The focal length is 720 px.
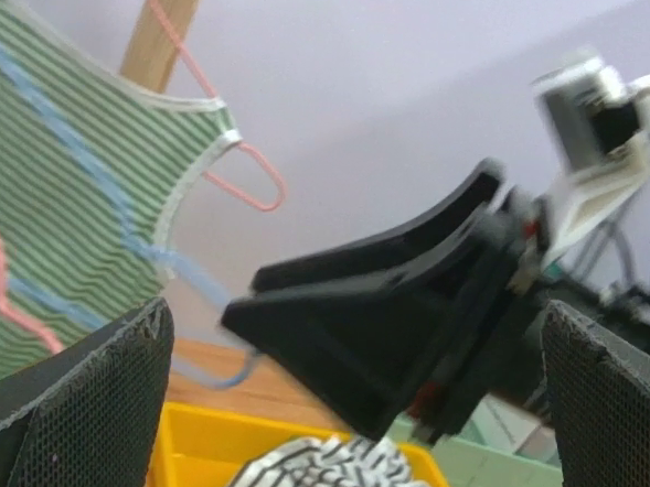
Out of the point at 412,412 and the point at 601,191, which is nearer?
the point at 601,191

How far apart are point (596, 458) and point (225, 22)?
2.897 feet

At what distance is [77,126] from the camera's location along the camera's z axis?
65.1 centimetres

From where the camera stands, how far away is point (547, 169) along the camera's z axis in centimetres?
116.9

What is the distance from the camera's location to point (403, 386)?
0.269 metres

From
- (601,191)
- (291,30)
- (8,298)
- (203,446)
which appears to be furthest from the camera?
(291,30)

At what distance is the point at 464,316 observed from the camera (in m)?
0.251

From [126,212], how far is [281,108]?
37.7cm

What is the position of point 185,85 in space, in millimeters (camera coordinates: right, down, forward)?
(-180, -207, 938)

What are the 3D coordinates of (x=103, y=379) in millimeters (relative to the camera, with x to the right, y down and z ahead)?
(-33, 20, 110)

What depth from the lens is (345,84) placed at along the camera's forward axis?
100.3cm

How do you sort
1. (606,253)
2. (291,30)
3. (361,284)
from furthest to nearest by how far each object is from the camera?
(606,253)
(291,30)
(361,284)

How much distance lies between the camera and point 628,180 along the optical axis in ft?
0.791

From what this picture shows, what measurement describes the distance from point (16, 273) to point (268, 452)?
12.87 inches

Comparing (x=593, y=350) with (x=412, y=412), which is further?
(x=412, y=412)

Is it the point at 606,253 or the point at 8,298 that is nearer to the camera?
the point at 8,298

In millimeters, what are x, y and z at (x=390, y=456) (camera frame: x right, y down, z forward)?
(76, 246, 831)

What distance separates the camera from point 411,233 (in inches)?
12.09

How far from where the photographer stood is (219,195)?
3.325 ft

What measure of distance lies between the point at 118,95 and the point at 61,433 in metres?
0.590

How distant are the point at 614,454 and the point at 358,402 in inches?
7.12

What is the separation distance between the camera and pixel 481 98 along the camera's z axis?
1.080 metres

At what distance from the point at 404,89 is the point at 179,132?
1.541ft
